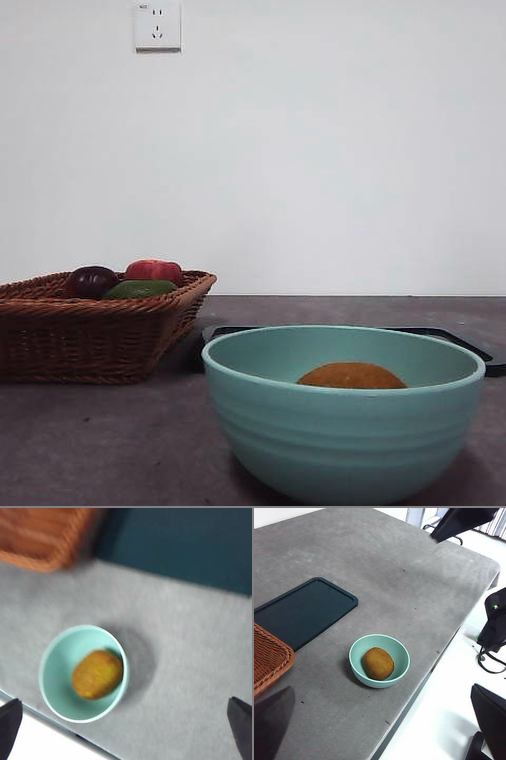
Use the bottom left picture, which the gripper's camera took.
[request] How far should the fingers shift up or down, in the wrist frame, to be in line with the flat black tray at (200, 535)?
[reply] up 0.066 m
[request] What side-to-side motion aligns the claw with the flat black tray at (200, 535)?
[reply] right 0.105 m
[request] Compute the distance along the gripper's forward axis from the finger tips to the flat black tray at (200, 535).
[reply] 0.311 m
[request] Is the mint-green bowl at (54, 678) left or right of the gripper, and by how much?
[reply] left 0.095 m
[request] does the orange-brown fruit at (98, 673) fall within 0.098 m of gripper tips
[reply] no
